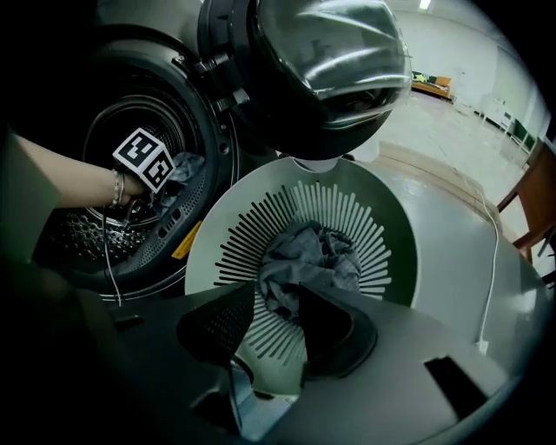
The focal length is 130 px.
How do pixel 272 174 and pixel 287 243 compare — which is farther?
pixel 287 243

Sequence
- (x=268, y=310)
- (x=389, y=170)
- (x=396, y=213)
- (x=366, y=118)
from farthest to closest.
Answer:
(x=389, y=170) → (x=268, y=310) → (x=366, y=118) → (x=396, y=213)

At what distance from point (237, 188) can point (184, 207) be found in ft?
0.384

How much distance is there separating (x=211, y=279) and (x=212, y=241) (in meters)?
0.074

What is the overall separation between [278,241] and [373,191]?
276 mm

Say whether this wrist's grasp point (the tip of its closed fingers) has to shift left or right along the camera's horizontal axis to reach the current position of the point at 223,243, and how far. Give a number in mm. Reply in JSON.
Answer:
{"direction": "left", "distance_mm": 109}

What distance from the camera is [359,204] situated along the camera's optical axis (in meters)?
0.216

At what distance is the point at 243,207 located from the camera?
28.1 cm

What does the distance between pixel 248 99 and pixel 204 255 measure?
0.273 m

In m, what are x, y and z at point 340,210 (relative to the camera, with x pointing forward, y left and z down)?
(0.280, -0.143, -0.021)

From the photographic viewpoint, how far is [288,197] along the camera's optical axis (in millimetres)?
316

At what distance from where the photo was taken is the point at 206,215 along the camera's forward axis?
0.816 ft

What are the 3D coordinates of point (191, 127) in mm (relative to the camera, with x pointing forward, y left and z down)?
(170, 145, -157)

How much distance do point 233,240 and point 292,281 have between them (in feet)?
0.544

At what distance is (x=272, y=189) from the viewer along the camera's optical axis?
28.8 cm

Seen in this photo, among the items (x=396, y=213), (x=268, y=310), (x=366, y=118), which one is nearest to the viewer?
(x=396, y=213)

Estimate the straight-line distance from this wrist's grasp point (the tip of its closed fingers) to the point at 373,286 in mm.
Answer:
199

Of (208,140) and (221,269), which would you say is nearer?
(208,140)

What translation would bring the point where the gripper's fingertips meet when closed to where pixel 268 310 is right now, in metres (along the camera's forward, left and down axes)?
(0.201, 0.018, 0.191)

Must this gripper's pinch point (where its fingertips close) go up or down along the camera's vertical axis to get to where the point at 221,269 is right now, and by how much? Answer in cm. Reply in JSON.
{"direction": "down", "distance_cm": 5.2}

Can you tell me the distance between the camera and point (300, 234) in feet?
1.181

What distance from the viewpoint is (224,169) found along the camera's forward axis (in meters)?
0.238

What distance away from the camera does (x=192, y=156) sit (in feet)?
0.654

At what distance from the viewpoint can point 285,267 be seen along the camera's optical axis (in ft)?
0.984

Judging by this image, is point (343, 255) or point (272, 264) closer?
point (343, 255)

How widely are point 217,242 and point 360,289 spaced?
0.322 m

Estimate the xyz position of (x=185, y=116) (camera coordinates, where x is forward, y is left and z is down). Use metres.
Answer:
(0.154, 0.151, -0.171)
